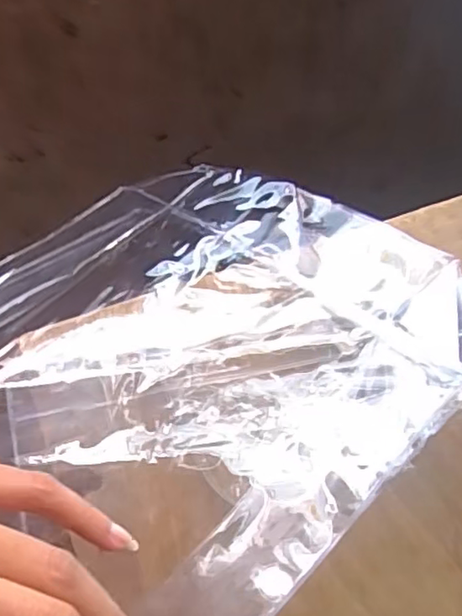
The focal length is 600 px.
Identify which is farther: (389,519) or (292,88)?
(292,88)

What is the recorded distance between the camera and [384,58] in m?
0.47

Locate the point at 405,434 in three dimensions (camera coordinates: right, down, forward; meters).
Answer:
(0.074, 0.054, 0.243)

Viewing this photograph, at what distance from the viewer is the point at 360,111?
52.2 centimetres

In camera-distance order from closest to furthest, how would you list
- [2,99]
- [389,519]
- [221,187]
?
[389,519] < [221,187] < [2,99]

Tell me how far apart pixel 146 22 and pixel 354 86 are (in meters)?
0.16

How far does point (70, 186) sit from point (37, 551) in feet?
1.50

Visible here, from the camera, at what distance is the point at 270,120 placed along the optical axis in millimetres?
537

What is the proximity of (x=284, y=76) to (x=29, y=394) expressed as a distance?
1.086ft

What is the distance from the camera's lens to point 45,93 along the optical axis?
1.645ft

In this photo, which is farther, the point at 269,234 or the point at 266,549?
the point at 269,234

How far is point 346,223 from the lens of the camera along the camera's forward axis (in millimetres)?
313

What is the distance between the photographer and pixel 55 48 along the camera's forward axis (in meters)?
0.47

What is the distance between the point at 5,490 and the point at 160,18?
37.4 cm

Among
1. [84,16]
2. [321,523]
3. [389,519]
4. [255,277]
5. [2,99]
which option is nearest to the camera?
[321,523]

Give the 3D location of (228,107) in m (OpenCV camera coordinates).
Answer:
(0.000, -0.161, 0.528)

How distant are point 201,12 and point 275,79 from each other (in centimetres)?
7.7

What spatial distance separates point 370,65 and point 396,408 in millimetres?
326

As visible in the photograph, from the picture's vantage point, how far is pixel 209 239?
338 mm

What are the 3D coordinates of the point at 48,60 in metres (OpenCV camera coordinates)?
(-0.128, -0.172, 0.478)

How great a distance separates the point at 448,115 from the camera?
19.93 inches

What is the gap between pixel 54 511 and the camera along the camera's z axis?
0.19 m

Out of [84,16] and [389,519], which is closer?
[389,519]
